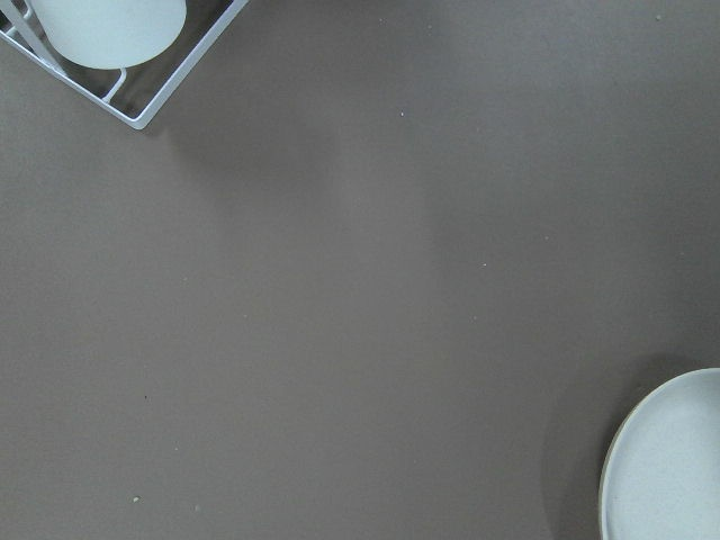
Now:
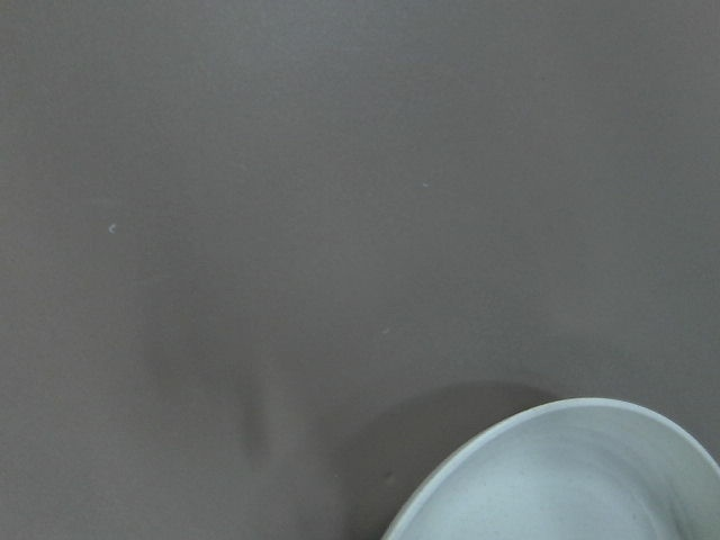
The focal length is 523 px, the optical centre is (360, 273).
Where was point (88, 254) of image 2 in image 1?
[535, 246]
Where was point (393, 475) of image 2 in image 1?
[640, 387]
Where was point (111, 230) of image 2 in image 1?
[545, 238]
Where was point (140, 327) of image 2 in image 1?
[548, 281]
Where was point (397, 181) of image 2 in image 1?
[668, 249]
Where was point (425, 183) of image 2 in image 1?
[682, 254]
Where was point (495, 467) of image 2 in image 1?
[695, 402]
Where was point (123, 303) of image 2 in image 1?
[544, 269]
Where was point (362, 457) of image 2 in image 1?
[628, 373]
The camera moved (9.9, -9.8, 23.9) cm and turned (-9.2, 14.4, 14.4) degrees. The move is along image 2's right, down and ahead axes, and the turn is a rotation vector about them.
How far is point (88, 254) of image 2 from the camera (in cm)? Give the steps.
In image 1: (535, 246)
Lens distortion: small
With the camera's turn undone = (535, 246) rotated by (9.2, -14.4, -14.4) degrees = (379, 138)
Parallax in x = 379 - 88 = 291 px
Pixels from centre = 379 - 360 = 19 px
Depth = (focal length * move right - pixels from centre * move ahead) / parallax = (523 * 9.9 - 19 * 23.9) / 291 = (5177.7 - 454.1) / 291 = 4723.6 / 291 = 16.2 cm
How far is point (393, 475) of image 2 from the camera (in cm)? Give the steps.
In image 1: (640, 387)
Lens distortion: small
With the camera's turn undone = (640, 387) rotated by (9.2, -14.4, -14.4) degrees = (494, 245)
Parallax in y = 245 - 475 = -230 px
Pixels from centre = 245 - 273 = -28 px
Depth = (focal length * move down - pixels from centre * move ahead) / parallax = (523 * (-9.8) - (-28) * 23.9) / (-230) = (-5125.4 - (-669.2)) / (-230) = -4456.2 / (-230) = 19.4 cm
